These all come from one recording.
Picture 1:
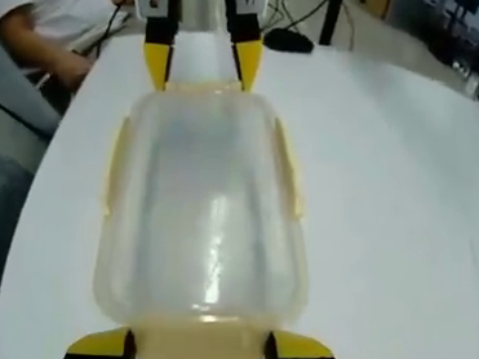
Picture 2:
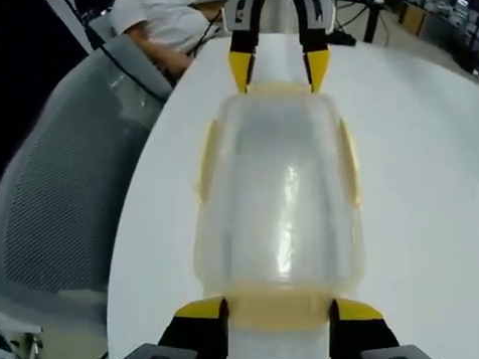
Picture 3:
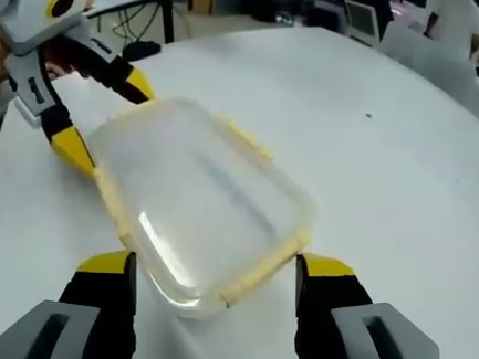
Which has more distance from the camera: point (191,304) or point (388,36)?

Point (388,36).

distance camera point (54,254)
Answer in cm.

About 15.9 cm.

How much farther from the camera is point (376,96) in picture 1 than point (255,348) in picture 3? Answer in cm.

29.2 cm.

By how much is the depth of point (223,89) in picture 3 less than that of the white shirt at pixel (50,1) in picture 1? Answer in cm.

18.0 cm.

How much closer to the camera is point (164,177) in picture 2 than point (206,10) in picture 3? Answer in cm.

360.0 cm.

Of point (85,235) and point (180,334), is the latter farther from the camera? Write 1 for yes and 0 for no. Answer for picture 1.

0

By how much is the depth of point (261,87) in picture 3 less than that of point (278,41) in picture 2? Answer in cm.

7.6 cm.

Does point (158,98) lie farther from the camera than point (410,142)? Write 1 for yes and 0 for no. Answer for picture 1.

0

